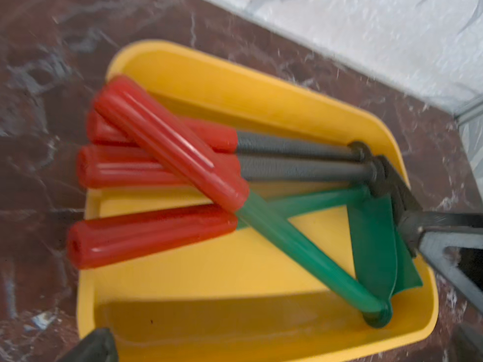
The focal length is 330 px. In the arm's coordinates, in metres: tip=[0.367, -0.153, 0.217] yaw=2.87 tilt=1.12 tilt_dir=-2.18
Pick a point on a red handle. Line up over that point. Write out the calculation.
Red handle: at (168, 145)
Going straight down, the gripper lands at: (119, 359)
Error right in the picture ≈ -0.020 m (measured parallel to the ground, though from here the point appears right of the landing spot)
Error up in the picture ≈ 0.108 m
Picture right, in the arm's axes = (cos(yaw), sin(yaw)) = (cos(2.87), sin(2.87)) = (-0.963, 0.268)
Picture up, in the arm's axes = (-sin(yaw), cos(yaw)) = (-0.268, -0.963)
Move = error right · picture right + error up · picture up = -0.020 · (-0.963, 0.268) + 0.108 · (-0.268, -0.963) = (-0.010, -0.109) m
Target = tip + move = (0.367, -0.153) + (-0.010, -0.109) = (0.357, -0.262) m
Distance to move = √((-0.010)² + (-0.109)²) = 0.109 m
Lined up before the move (within 0.02 m)? 0.109 ≥ 0.02, so no
